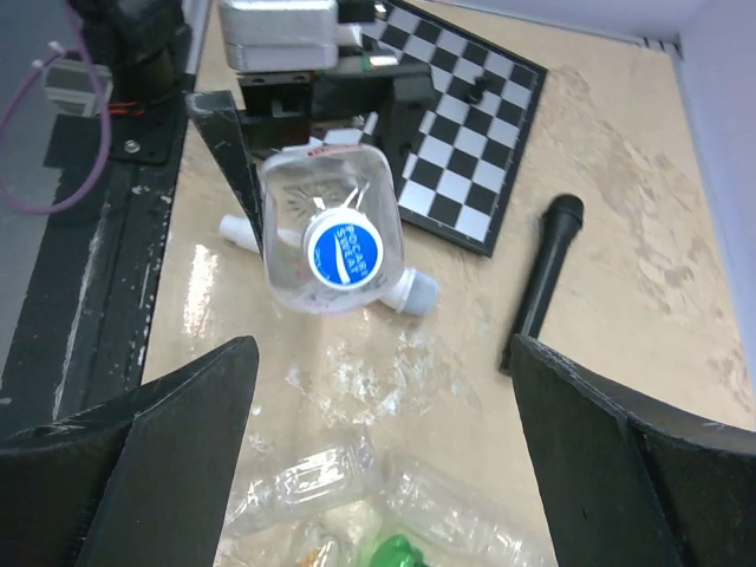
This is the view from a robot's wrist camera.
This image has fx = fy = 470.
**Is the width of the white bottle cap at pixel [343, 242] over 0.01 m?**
Yes

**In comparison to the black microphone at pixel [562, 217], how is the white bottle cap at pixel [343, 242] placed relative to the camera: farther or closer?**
Closer

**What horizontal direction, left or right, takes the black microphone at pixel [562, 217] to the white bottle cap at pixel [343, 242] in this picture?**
Left

